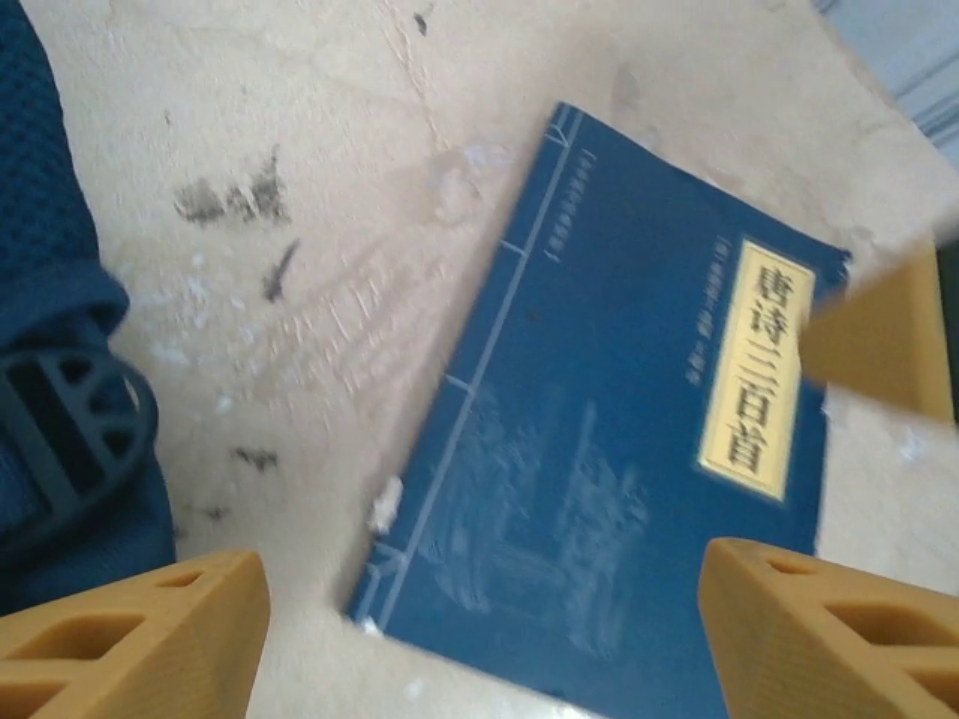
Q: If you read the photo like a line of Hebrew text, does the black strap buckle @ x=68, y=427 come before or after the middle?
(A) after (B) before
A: (A) after
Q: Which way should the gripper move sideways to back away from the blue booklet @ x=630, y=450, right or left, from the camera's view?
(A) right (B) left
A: (B) left
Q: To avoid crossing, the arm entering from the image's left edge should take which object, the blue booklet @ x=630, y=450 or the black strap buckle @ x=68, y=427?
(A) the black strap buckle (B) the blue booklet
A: (A) the black strap buckle
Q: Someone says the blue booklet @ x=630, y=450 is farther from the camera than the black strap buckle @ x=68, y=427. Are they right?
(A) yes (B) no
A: (A) yes
